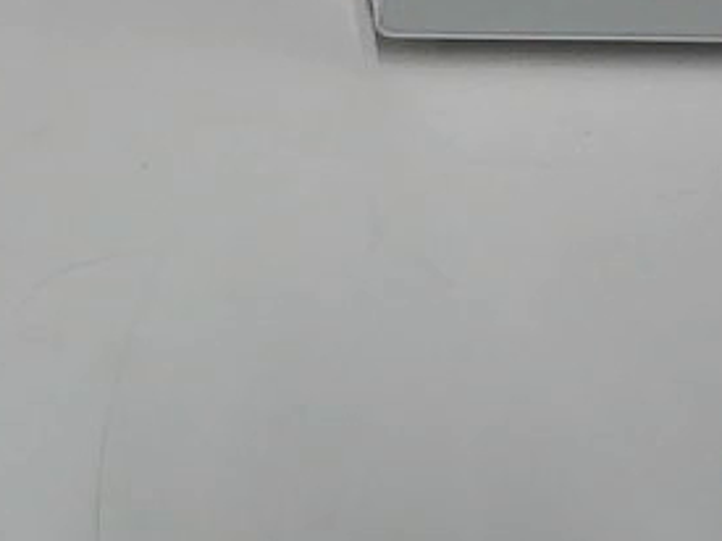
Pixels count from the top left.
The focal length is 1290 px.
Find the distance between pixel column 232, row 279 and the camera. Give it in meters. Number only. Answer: 0.448
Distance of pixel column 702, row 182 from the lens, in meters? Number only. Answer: 0.491
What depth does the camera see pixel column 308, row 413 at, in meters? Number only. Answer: 0.413
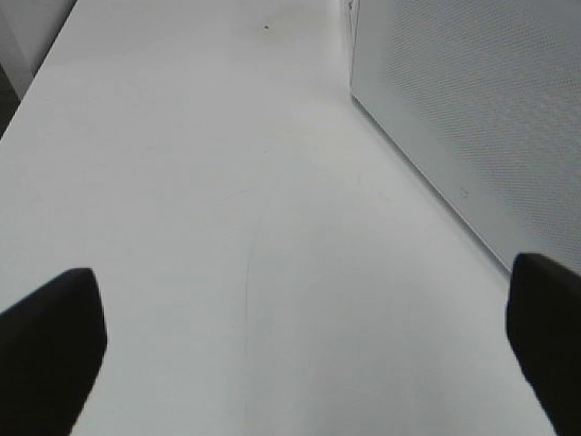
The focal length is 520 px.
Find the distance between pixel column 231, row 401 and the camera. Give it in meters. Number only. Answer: 0.363
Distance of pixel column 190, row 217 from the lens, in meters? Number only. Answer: 0.458
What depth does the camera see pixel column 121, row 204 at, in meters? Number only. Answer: 0.468
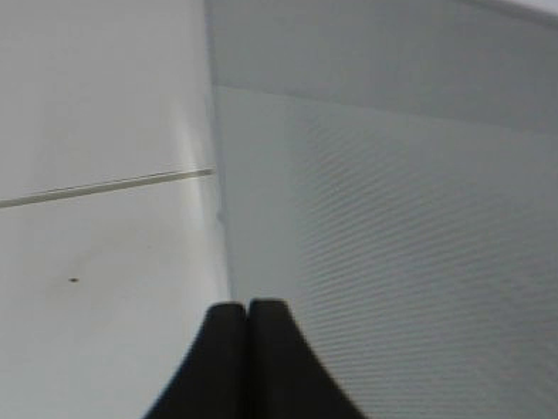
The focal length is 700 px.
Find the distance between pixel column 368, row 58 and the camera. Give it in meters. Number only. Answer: 0.187
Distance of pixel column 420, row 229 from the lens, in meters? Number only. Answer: 0.198
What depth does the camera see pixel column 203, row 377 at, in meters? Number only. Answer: 0.092
